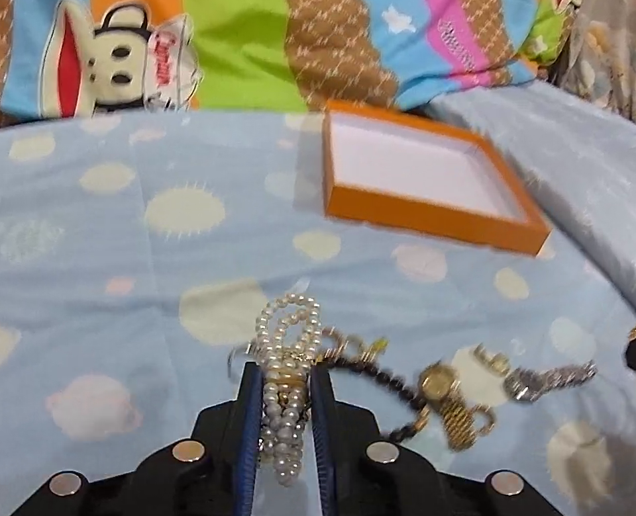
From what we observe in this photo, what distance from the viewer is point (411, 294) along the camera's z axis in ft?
0.91

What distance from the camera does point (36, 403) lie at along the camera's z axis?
161mm

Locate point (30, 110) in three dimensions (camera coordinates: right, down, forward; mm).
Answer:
(-354, -189, 393)

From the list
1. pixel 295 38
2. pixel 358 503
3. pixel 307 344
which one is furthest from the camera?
pixel 295 38

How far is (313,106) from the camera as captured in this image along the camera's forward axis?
552 mm

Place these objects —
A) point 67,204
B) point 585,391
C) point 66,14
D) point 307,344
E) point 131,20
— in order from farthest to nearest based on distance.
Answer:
point 131,20 > point 66,14 > point 67,204 > point 585,391 > point 307,344

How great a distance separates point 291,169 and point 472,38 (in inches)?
22.33

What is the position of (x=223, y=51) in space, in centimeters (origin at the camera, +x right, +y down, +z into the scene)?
(-12.4, -28.5, 49.8)

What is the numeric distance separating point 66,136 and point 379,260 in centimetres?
33.6

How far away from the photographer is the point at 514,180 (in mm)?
403

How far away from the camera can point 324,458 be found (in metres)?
0.07

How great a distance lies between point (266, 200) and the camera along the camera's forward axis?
0.33 meters

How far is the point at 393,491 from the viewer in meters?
0.06

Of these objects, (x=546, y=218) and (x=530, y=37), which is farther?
(x=530, y=37)

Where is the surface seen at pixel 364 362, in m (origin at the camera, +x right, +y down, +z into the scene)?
(0.027, 0.059, 0.225)

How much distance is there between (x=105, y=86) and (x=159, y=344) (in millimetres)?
377

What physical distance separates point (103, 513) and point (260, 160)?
0.35 m

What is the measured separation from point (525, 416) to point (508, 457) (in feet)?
0.11

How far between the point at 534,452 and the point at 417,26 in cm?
66.2

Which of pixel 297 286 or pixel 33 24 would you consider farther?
pixel 33 24

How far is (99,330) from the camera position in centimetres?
20.4

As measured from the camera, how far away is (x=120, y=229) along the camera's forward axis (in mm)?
268
